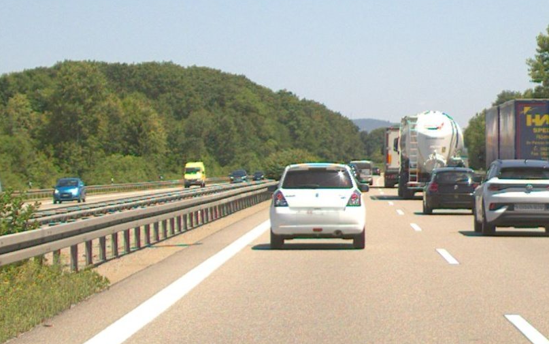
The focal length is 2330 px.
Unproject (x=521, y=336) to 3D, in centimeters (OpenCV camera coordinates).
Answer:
(215, 142, 2022)

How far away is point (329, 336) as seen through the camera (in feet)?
66.4

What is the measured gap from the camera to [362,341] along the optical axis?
19.8 m

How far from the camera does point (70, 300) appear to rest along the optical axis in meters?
23.7

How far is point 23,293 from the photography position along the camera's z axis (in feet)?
76.0

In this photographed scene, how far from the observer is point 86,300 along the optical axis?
80.9 ft

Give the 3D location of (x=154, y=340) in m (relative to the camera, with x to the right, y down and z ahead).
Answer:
(-1.03, 1.44, 20.07)

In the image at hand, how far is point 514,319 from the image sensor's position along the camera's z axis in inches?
894

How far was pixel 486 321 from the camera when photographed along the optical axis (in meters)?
22.2

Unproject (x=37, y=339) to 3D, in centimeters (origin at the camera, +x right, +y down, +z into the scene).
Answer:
(-202, 142, 1997)

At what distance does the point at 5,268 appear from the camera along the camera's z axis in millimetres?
22559

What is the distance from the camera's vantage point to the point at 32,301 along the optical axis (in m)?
21.4
